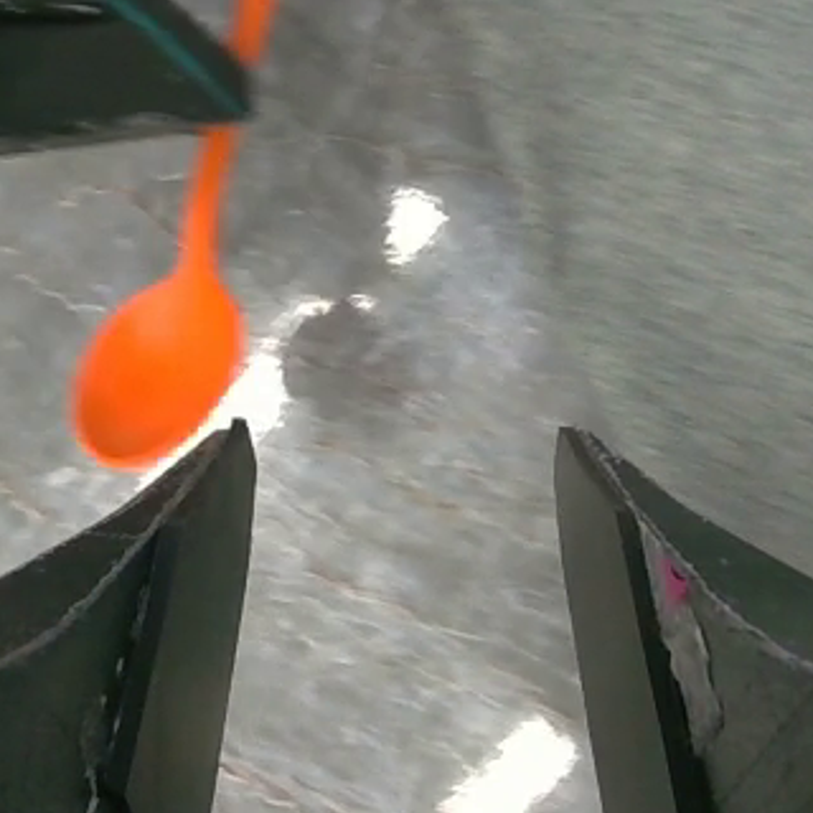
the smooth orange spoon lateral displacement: 5.4 centimeters left
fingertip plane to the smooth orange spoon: 5.2 centimeters
